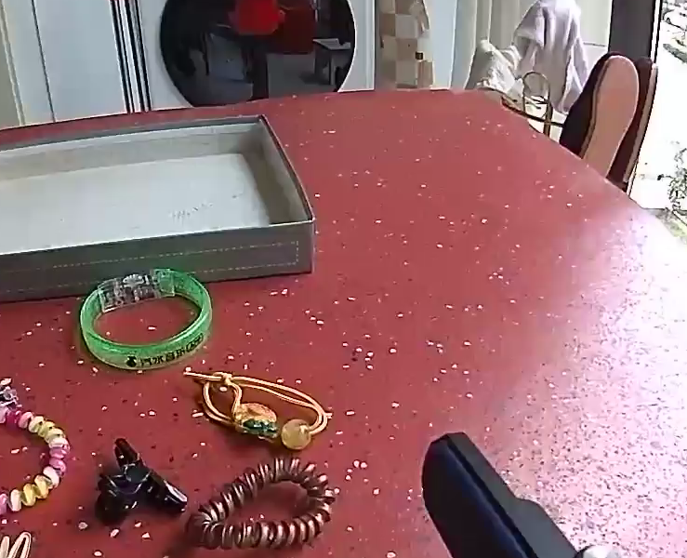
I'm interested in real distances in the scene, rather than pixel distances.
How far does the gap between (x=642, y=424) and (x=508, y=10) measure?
1179mm

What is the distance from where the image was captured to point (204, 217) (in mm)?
405

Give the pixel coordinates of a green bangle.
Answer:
(146, 319)

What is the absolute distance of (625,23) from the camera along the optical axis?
3.545ft

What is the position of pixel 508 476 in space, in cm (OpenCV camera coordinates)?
(7.9, 8.7, 24.3)

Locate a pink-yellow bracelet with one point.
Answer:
(6, 461)

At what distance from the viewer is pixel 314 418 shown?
0.868 ft

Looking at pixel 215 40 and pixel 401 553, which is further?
pixel 215 40

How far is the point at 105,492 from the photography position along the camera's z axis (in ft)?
0.661

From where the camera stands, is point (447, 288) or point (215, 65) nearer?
point (447, 288)

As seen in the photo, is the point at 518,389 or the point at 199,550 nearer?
the point at 199,550

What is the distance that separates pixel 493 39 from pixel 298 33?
1.603 ft

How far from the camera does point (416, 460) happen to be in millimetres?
248

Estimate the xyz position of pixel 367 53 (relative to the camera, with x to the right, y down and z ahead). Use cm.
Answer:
(8.9, -58.9, 144.2)

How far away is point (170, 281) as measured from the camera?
1.076 ft

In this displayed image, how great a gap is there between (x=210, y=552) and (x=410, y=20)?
4.981 ft

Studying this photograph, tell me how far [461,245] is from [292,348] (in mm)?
161

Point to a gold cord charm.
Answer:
(260,410)

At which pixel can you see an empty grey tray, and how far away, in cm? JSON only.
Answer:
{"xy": [102, 263], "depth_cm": 31.8}

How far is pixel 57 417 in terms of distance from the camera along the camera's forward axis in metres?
0.246

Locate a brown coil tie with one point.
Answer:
[260,505]

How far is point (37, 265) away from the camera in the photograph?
0.306 meters
